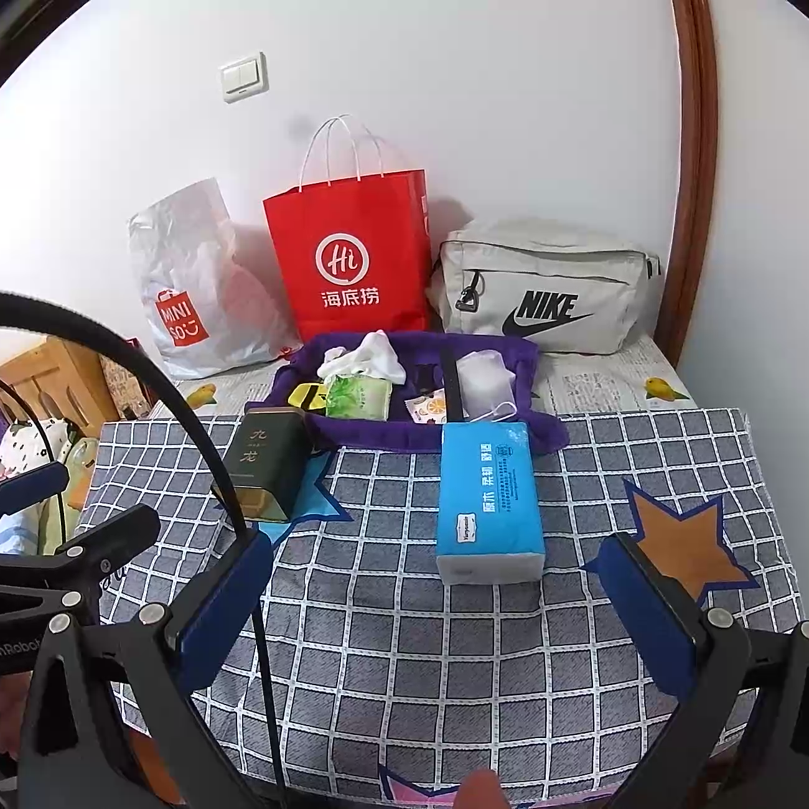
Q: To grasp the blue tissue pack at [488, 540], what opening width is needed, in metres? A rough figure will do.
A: Looks like 0.08 m.
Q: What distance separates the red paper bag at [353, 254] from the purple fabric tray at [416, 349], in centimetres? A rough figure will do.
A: Just about 18 cm.
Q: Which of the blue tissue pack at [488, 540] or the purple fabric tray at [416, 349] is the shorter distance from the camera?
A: The blue tissue pack.
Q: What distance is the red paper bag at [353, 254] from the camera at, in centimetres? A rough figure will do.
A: The red paper bag at [353, 254] sits about 52 cm away.
